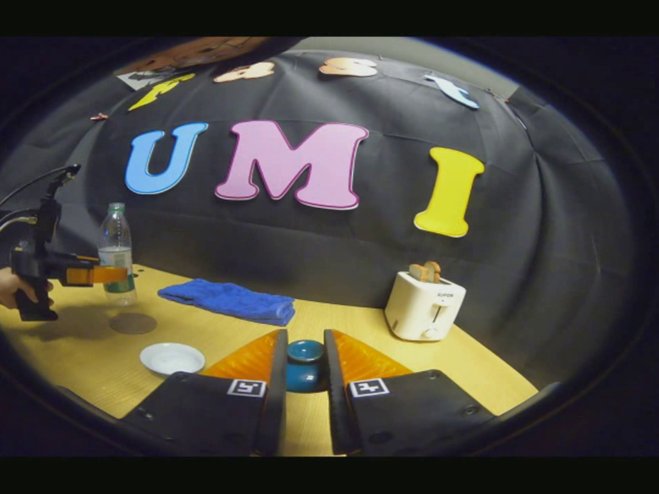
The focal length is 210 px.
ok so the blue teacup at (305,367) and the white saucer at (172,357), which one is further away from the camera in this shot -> Looks like the white saucer.
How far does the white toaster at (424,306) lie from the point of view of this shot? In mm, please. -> The camera is 377 mm from the white toaster at (424,306).
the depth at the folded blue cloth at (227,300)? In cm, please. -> Maybe 45.1 cm.
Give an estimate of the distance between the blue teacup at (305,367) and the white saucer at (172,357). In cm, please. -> I'd say 22.5 cm.
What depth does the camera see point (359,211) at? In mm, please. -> Maybe 529 mm.
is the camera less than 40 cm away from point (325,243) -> no
